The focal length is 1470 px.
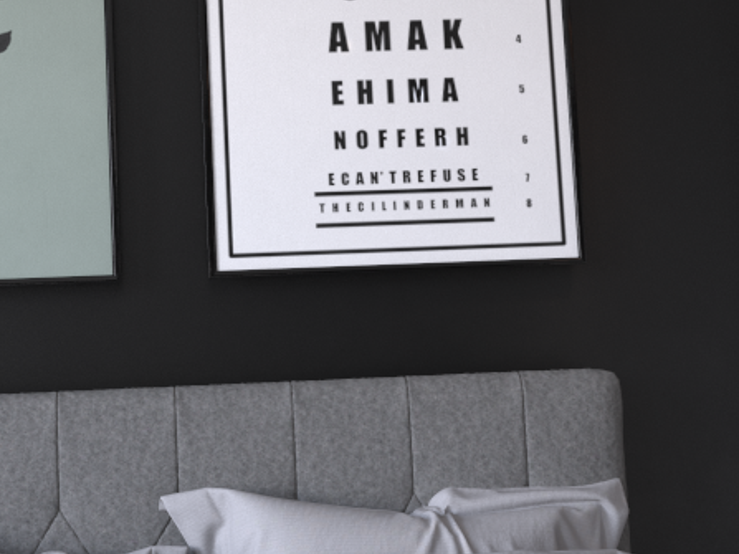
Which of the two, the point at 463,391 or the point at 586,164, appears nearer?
the point at 463,391

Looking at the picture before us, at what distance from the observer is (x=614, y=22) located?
321 centimetres

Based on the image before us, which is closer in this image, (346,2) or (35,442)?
(35,442)

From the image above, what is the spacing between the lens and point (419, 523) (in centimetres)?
273

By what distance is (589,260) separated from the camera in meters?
3.16

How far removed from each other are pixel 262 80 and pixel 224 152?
0.57 feet

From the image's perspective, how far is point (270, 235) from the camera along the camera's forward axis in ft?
9.90

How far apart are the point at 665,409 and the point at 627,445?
113 millimetres

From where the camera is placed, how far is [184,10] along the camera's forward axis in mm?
3084

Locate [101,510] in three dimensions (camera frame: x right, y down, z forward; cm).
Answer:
(-51, 45, 280)

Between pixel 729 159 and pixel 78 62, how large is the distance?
141 centimetres

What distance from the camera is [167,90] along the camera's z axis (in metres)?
3.07

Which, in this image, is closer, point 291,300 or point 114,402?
point 114,402

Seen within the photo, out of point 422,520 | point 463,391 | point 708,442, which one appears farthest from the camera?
point 708,442

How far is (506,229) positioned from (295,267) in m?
0.45

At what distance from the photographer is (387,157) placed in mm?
3066

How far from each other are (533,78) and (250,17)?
2.01 feet

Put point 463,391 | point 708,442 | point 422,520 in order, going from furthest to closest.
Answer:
point 708,442 → point 463,391 → point 422,520

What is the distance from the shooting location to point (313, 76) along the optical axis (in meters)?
3.06

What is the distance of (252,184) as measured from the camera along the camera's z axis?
119 inches

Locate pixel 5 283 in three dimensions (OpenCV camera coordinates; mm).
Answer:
(-737, 14, 2932)

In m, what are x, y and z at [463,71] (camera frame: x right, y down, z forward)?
(0.20, -0.43, 3.10)

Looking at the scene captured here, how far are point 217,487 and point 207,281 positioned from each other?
45cm
